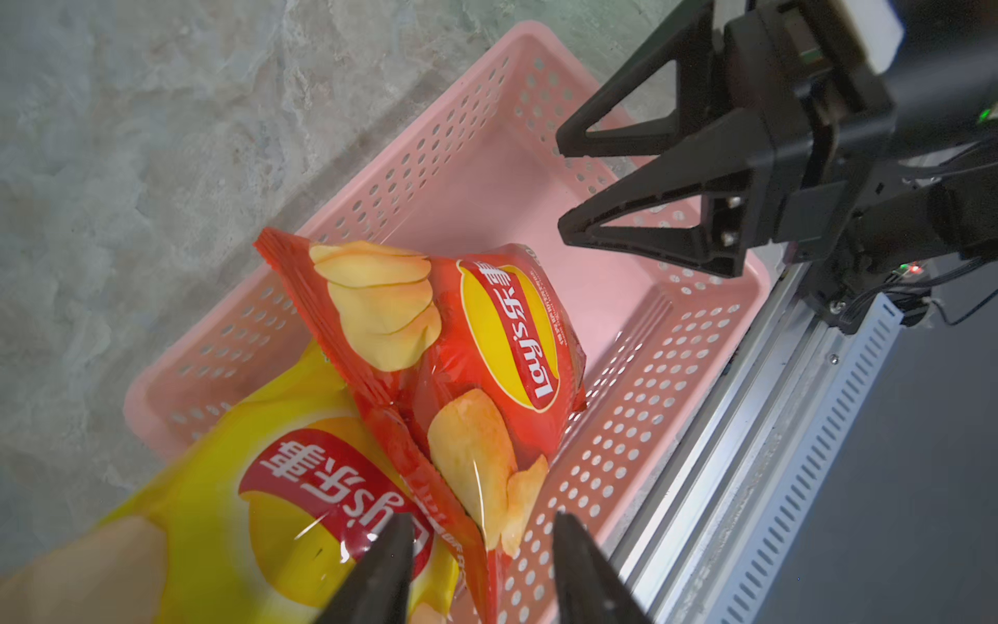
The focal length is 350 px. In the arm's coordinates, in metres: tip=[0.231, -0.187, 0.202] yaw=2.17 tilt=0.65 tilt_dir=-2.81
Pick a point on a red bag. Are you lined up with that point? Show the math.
Red bag: at (448, 341)
Spot straight below the gripper: (465, 484)
Error right in the image ≈ -0.006 m
Error up in the image ≈ 0.052 m
Image right, in the arm's axes = (cos(yaw), sin(yaw)) = (cos(2.17), sin(2.17)) = (-0.564, 0.826)
Image up, in the arm's axes = (-sin(yaw), cos(yaw)) = (-0.826, -0.564)
Move = error right × image right + error up × image up = -0.006 × (-0.564, 0.826) + 0.052 × (-0.826, -0.564) = (-0.040, -0.034) m
New position = tip + move = (0.231, -0.187) + (-0.040, -0.034) = (0.191, -0.221) m
Length of the move = √((-0.040)² + (-0.034)²) = 0.052 m
Lined up (within 0.02 m)? 0.052 ≥ 0.02, so no
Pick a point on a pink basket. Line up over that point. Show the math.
Pink basket: at (469, 185)
Spot straight below the gripper: (465, 484)
Error right in the image ≈ 0.022 m
Error up in the image ≈ 0.196 m
Image right, in the arm's axes = (cos(yaw), sin(yaw)) = (cos(2.17), sin(2.17)) = (-0.564, 0.826)
Image up, in the arm's axes = (-sin(yaw), cos(yaw)) = (-0.826, -0.564)
Move = error right × image right + error up × image up = 0.022 × (-0.564, 0.826) + 0.196 × (-0.826, -0.564) = (-0.174, -0.092) m
New position = tip + move = (0.231, -0.187) + (-0.174, -0.092) = (0.057, -0.279) m
Length of the move = √((-0.174)² + (-0.092)²) = 0.197 m
Already lined up (within 0.02 m)? 0.197 ≥ 0.02, so no
